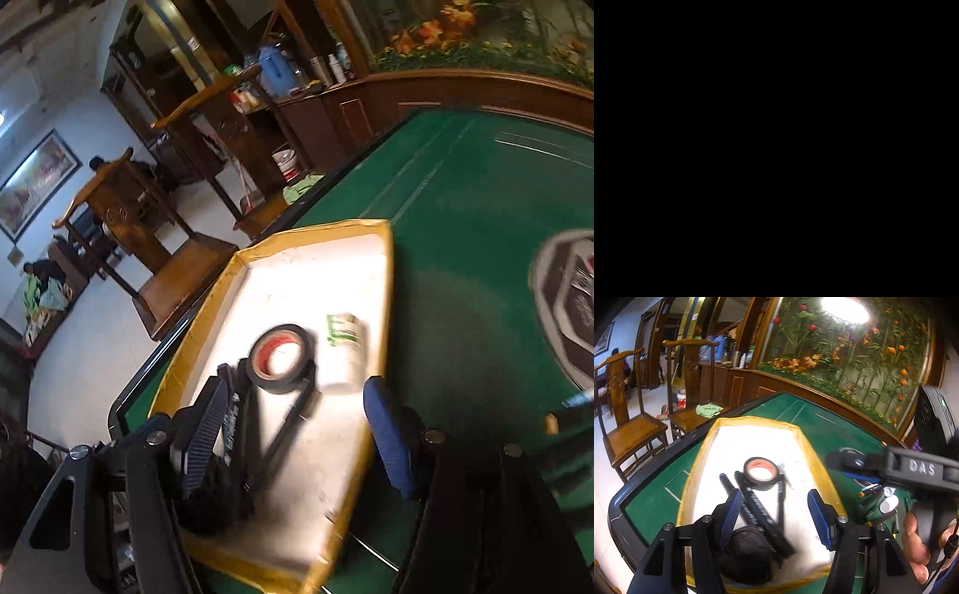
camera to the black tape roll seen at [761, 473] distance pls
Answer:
Around 22.6 cm
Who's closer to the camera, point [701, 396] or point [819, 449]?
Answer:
Point [819, 449]
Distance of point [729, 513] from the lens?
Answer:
Around 8.1 cm
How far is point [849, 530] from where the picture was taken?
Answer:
Around 6.2 cm
